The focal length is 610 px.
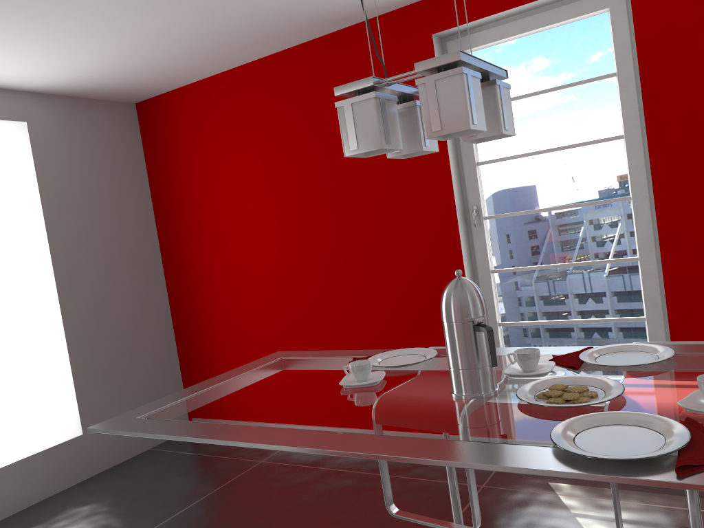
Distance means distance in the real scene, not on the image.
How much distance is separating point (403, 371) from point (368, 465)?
6.96 feet

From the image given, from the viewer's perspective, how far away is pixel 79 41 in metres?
3.24

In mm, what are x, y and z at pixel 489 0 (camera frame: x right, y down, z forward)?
(721, -1379, 3190)

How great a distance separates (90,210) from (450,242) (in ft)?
8.41

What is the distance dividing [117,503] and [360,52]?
3040 millimetres

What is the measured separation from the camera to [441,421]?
125 cm

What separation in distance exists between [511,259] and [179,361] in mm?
2782

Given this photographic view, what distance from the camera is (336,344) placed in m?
4.01

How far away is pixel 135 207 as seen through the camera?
4.63m

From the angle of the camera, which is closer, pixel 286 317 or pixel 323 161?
pixel 323 161

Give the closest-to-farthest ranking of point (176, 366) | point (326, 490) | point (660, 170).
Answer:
1. point (660, 170)
2. point (326, 490)
3. point (176, 366)

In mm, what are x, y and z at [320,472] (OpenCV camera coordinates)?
(-190, 1239, 3621)

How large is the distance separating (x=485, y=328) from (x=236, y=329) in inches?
133

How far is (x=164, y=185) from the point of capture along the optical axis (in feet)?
15.3

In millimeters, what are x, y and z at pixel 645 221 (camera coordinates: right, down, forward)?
(1463, -214, 3034)

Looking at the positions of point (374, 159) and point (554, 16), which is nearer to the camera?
point (554, 16)

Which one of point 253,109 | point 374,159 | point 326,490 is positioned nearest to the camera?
point 326,490

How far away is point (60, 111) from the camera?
4185 mm

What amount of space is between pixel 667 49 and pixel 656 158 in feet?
1.62

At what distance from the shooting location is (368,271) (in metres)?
3.80

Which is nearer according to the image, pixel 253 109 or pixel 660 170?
pixel 660 170

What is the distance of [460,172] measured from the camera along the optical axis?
3.53 metres

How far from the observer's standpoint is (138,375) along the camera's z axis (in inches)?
178
